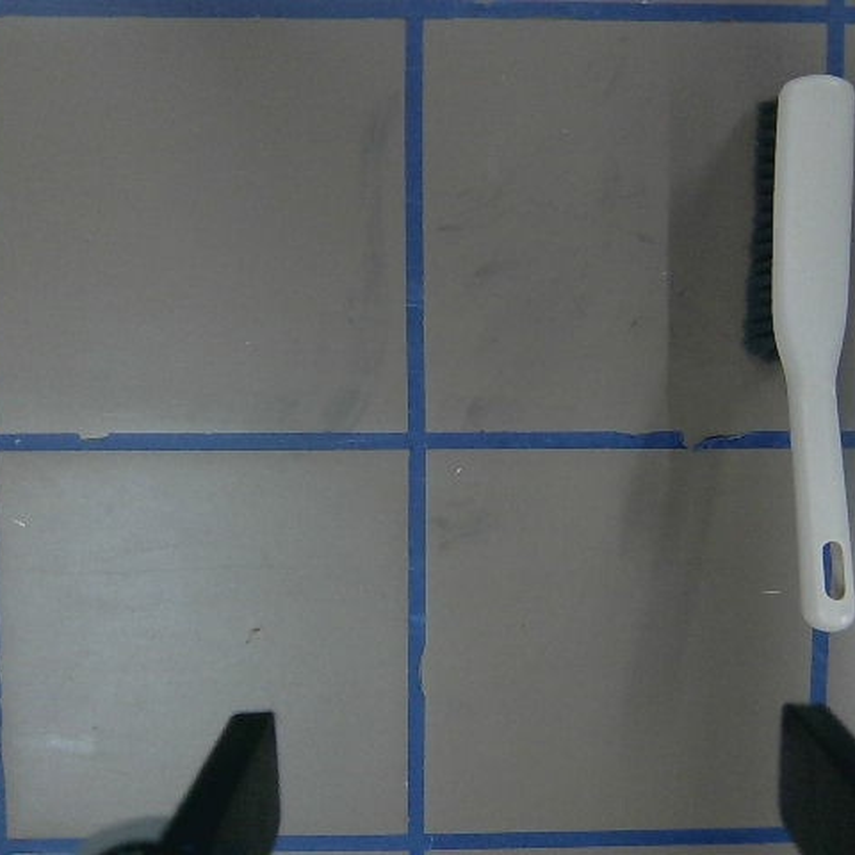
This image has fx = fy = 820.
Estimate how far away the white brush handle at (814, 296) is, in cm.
40.6
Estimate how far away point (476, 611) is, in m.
0.480
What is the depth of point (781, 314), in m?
0.421
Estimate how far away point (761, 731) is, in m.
0.491
